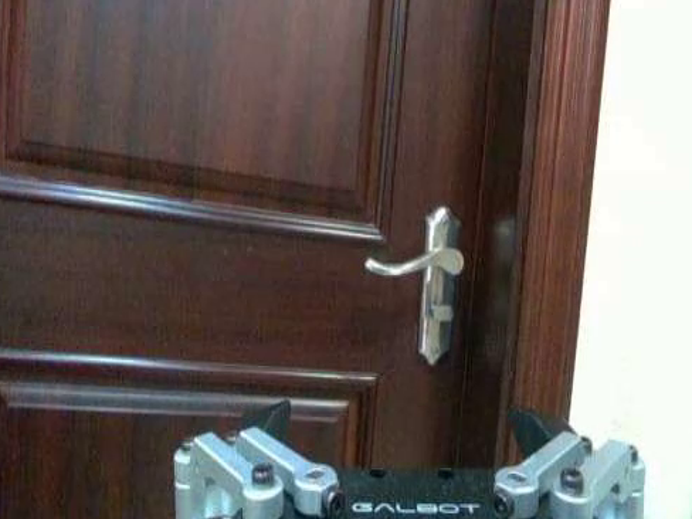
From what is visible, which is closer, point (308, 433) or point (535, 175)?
point (535, 175)

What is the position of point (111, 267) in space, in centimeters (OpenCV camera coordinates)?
(-25.8, 0.6, 53.1)

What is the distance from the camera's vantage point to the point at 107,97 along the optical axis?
0.523m

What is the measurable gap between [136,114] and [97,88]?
4.3 centimetres

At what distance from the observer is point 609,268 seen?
1.709ft

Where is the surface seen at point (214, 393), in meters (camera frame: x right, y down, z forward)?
(-0.152, 0.118, 0.555)

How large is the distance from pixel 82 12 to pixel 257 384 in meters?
0.359

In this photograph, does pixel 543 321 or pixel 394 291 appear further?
pixel 394 291

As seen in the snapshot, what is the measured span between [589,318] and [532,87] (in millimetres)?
211

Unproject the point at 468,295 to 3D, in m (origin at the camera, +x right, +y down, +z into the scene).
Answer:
(0.160, 0.035, 0.591)

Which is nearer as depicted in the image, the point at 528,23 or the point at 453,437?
the point at 528,23

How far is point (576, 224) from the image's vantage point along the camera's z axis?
0.494 meters

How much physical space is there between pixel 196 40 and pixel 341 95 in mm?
168

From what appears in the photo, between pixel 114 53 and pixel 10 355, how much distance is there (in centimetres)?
26.9

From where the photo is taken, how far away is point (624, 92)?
0.513 meters

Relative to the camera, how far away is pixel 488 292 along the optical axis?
0.566m

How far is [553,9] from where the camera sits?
492mm

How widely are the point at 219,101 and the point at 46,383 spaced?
30.1 centimetres

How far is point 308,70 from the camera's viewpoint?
55.3 cm

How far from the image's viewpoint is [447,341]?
0.592 meters

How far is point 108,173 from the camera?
527 mm
